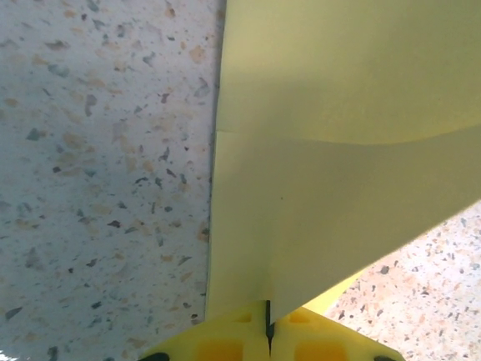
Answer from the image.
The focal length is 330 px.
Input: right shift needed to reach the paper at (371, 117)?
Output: Yep
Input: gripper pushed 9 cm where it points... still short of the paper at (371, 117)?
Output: Nope
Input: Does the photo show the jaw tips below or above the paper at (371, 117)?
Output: Below
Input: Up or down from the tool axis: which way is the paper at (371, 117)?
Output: Up
